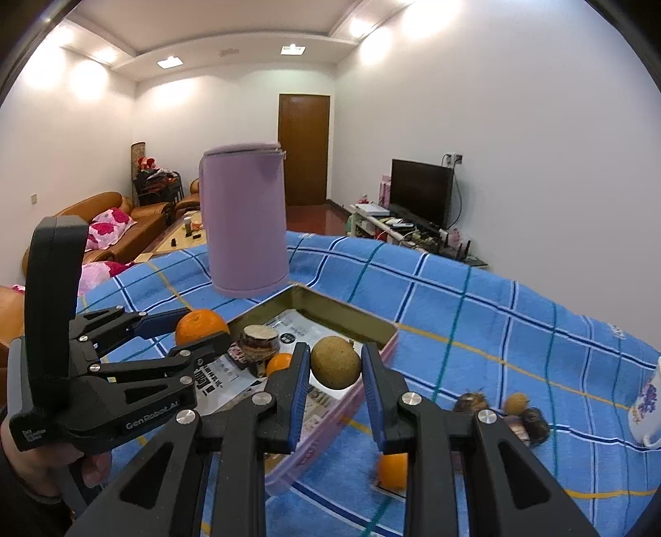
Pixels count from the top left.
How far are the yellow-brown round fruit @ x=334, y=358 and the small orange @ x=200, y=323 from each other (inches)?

4.6

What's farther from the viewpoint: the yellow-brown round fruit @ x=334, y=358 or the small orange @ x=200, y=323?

small orange

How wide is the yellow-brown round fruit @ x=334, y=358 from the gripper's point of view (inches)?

0.9

